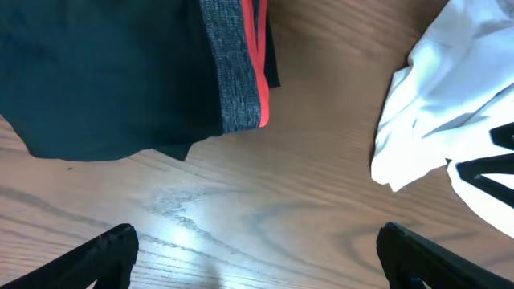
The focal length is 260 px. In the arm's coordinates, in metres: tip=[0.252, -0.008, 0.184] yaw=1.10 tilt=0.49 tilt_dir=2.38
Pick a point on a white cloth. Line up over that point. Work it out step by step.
White cloth: at (450, 100)
Spot straight below the gripper: (229, 176)
Gap right in the picture ≈ 0.249 m
Gap up in the picture ≈ 0.090 m
Picture right, in the arm's axes = (cos(yaw), sin(yaw)) = (cos(1.10), sin(1.10)) = (0.454, 0.891)
Picture up, in the arm's axes = (-sin(yaw), cos(yaw)) = (-0.891, 0.454)
Move = gap right · picture right + gap up · picture up = 0.249 · (0.454, 0.891) + 0.090 · (-0.891, 0.454) = (0.033, 0.263) m
New position = tip + move = (0.252, -0.008) + (0.033, 0.263) = (0.285, 0.255) m
Distance to move = √(0.033² + 0.263²) = 0.265 m
Lined up to begin with (within 0.02 m)? 0.265 ≥ 0.02, so no
